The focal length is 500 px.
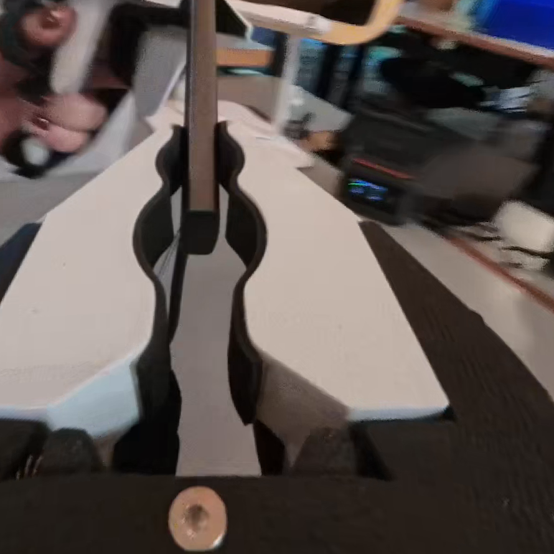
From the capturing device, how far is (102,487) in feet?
0.184

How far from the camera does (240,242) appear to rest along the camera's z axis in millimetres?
108

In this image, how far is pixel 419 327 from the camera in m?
0.082

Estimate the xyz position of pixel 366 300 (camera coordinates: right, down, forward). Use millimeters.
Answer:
(13, 2, 85)

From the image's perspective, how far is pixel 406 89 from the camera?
2.534m

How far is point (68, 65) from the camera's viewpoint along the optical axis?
0.605 ft

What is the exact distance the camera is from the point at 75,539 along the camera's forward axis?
2.08 inches

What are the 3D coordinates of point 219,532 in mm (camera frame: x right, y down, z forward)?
(-7, 24, 56)

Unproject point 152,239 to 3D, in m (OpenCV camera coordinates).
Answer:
(-0.026, -0.008, 0.098)

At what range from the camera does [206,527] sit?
0.059 metres

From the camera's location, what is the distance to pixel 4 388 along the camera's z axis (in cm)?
6.7

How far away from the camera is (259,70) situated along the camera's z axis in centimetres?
90.8
